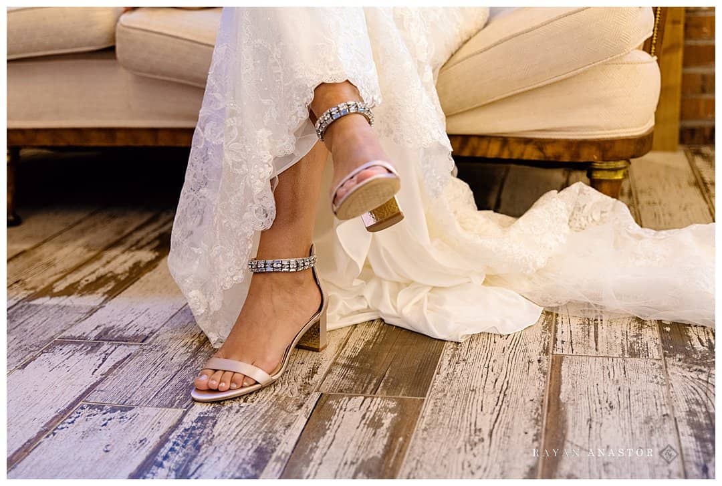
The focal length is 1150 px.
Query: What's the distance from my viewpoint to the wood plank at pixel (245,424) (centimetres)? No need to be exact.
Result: around 152 centimetres
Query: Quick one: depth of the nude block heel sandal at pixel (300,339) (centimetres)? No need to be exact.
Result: around 172 centimetres
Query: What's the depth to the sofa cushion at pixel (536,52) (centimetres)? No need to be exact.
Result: around 198 centimetres
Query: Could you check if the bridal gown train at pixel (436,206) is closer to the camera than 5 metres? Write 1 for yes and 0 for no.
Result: 1
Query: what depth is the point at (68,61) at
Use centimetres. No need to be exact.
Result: around 231 centimetres
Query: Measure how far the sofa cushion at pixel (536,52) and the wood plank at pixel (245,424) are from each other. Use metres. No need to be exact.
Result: around 0.86 metres
